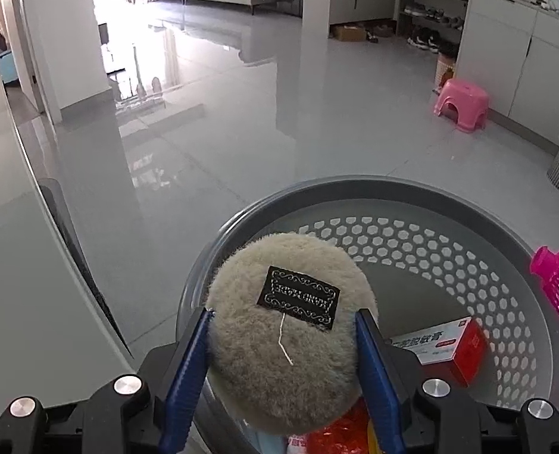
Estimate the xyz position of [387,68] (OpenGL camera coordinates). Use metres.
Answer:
(0.841, 1.232, -2.569)

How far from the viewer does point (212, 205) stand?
1380mm

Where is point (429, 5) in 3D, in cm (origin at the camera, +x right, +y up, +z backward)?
(160.6, 238.5, -315.8)

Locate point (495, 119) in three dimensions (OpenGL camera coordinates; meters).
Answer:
(1.373, 0.686, -1.967)

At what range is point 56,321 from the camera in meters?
0.167

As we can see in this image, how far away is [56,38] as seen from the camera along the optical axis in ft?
5.402

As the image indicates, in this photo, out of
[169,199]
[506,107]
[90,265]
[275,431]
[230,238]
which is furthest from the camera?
[506,107]

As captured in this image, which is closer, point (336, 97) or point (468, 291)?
point (468, 291)

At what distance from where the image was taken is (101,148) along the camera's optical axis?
169.2 centimetres

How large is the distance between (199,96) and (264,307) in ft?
7.354

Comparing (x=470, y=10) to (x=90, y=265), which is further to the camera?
(x=470, y=10)

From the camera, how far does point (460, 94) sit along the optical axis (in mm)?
1826

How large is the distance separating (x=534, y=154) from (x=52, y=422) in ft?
7.671

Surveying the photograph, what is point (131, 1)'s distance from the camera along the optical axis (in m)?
5.132

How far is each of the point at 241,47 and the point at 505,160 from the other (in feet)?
7.481

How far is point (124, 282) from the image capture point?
1.101 metres

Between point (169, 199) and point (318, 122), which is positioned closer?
point (169, 199)

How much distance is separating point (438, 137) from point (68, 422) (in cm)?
203.1

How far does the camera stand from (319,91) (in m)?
2.180

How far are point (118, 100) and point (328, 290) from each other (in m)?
2.436

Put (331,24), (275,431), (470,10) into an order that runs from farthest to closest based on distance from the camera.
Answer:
(331,24)
(470,10)
(275,431)

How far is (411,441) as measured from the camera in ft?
0.201

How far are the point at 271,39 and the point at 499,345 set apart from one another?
11.088 ft
